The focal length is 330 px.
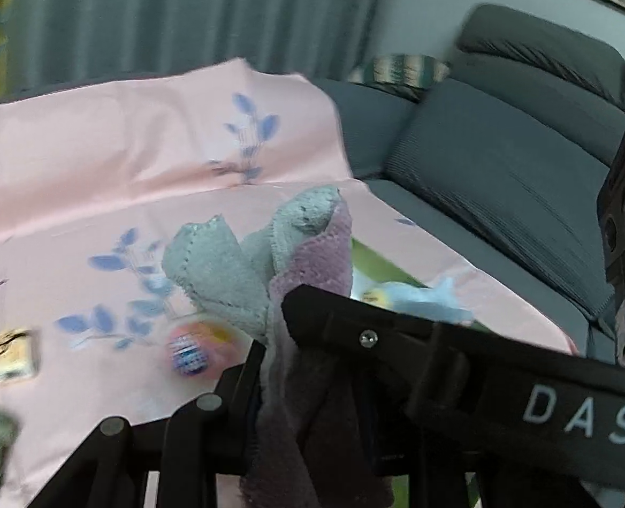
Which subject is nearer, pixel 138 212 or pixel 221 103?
pixel 138 212

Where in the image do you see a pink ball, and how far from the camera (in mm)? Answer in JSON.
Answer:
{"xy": [197, 348], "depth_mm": 182}

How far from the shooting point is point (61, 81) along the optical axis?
2.038ft

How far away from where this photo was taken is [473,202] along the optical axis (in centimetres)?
68.9

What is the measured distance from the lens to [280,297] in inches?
4.04

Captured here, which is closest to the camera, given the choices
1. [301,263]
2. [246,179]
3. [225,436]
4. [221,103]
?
[225,436]

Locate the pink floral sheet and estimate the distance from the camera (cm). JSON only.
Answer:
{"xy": [103, 166], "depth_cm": 45.5}

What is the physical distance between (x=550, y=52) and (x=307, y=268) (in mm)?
1035

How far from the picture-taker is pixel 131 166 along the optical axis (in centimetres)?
49.1

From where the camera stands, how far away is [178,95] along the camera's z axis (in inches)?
20.70

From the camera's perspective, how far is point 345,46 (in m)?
1.188

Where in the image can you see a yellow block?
[7,356]

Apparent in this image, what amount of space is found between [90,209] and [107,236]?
10.5 centimetres

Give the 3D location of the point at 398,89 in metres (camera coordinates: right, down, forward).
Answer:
(0.281, -0.539, 0.954)

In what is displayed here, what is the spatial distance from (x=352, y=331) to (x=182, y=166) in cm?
55.2

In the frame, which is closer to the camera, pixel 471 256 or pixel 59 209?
pixel 59 209

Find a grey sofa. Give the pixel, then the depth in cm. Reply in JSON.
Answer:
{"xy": [504, 176], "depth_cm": 65.7}

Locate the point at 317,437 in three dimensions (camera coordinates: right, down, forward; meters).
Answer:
(0.001, 0.053, 0.085)

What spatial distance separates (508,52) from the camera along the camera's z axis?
2.343ft

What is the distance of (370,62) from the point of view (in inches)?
38.08

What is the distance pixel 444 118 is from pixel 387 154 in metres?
0.198
